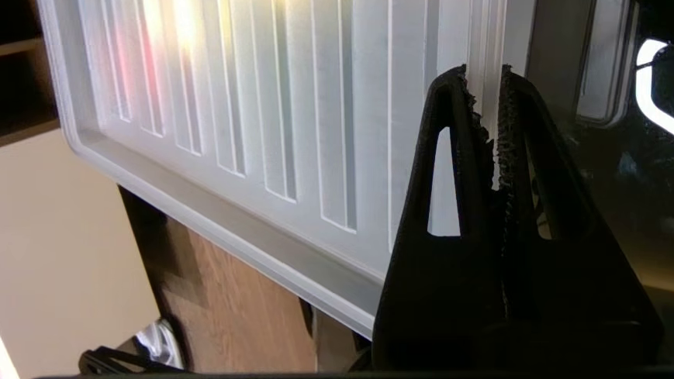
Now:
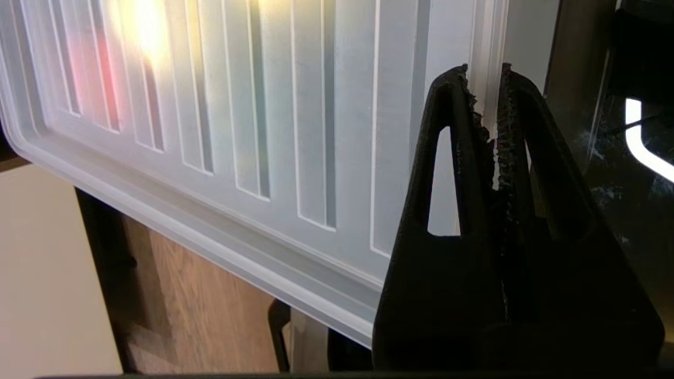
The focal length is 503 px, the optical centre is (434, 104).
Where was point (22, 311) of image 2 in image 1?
[67, 262]
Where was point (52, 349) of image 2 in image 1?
[96, 296]
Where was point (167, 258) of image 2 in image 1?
hidden
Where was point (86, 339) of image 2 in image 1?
[125, 287]
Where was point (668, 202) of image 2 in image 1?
out of view
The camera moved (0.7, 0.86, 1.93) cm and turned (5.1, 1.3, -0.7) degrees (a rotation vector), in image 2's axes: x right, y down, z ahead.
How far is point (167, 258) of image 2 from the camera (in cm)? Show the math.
In image 1: hidden, so can't triangulate
Depth by eye: about 113.5 cm
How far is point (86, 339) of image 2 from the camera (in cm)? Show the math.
In image 1: (125, 287)
Lens distortion: small
Without the rotation = (125, 287) rotated by (-5.1, -1.3, 0.7) degrees = (94, 339)
Disparity in x = 94 - 86 = 8 px, too small to triangulate
Depth by eye: about 111.5 cm
